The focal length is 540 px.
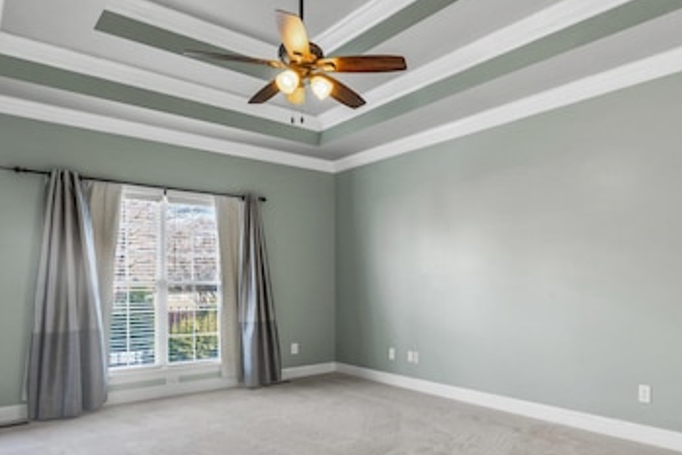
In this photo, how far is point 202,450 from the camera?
377 centimetres

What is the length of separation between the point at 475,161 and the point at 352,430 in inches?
104

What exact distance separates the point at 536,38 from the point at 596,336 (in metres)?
2.22

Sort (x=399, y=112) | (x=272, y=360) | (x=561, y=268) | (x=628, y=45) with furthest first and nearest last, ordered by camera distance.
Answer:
(x=272, y=360)
(x=399, y=112)
(x=561, y=268)
(x=628, y=45)

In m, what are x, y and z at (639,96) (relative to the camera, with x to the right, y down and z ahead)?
(2.15, -0.93, 3.64)

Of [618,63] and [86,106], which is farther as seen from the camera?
[86,106]

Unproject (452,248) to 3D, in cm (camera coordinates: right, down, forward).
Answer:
(111, 22, 511)

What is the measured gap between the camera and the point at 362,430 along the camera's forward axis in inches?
158

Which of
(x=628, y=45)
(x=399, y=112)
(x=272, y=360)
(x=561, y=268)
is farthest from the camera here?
(x=272, y=360)

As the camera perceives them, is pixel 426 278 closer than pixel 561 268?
No

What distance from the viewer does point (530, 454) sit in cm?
332

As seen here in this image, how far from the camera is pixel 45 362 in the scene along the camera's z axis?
475 centimetres

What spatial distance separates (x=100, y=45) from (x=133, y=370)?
2.84m

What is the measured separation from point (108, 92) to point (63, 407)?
264 cm

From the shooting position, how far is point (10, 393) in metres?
4.76

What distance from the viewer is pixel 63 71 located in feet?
15.3

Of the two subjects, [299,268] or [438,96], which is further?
[299,268]

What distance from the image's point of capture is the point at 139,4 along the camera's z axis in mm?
4194

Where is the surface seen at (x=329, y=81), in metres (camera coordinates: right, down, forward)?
(-0.04, -0.88, 3.39)

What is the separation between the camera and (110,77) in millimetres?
4854

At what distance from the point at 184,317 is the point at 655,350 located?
4.40m

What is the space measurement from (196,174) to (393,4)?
288 centimetres

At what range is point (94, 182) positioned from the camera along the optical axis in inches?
205
